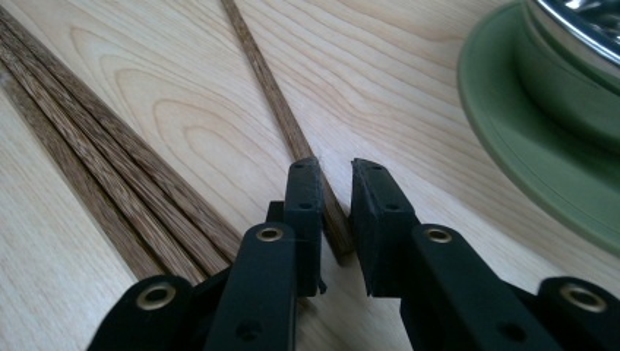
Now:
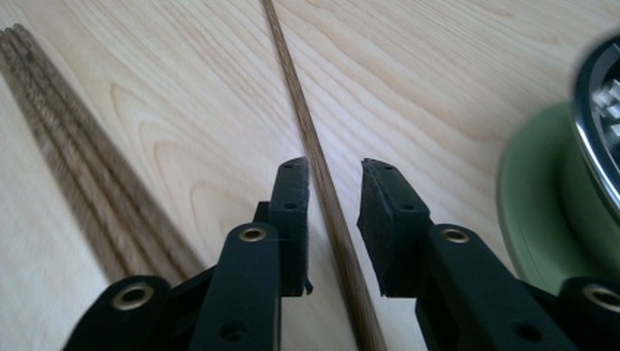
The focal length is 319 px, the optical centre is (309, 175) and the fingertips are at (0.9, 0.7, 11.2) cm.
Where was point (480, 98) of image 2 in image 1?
[434, 7]
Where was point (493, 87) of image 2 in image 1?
out of view
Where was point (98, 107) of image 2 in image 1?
[58, 47]
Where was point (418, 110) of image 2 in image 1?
[376, 22]
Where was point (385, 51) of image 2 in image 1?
out of view
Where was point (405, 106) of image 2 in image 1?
[363, 20]
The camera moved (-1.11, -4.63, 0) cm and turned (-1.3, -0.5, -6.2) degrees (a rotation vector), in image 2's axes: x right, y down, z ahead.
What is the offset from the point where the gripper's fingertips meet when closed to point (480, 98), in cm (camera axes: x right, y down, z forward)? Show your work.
In image 1: (434, 7)
Lens distortion: small
Corrected for the turn = (434, 7) rotated by (1.3, 0.5, 6.2) degrees = (457, 12)
Shift in y = 12 - 98 = -86 px
Pixels from centre = 12 - 175 = -163 px
Depth = (focal length * move down - pixels from centre * move ahead) / shift = (319 * (-4.63) - (-163) * 0) / (-86) = (-1476.97 - 0) / (-86) = -1476.97 / (-86) = 17.2 cm
Right of the camera = (x - centre x) * depth / focal length = (480 - 309) * 17.2 / 319 = 9.2 cm
Down from the camera = (y - centre y) * depth / focal length = (98 - 175) * 17.2 / 319 = -4.2 cm
From the fingertips = (right, down, depth) - fingertips = (9.2, -4.2, 17.2) - (0.9, 0.7, 11.2) = (8.3, -4.9, 6.0) cm
Between the fingers? no
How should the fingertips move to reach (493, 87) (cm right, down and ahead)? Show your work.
In image 1: out of view, so can't triangulate
Estimated depth ~ 17.6 cm
Right of the camera ~ 10.3 cm
Down from the camera ~ -4.9 cm
From the fingertips = (right, down, depth) - fingertips = (10.3, -4.9, 17.6) - (0.9, 0.7, 11.2) = (9.4, -5.6, 6.4) cm
Between the fingers? no
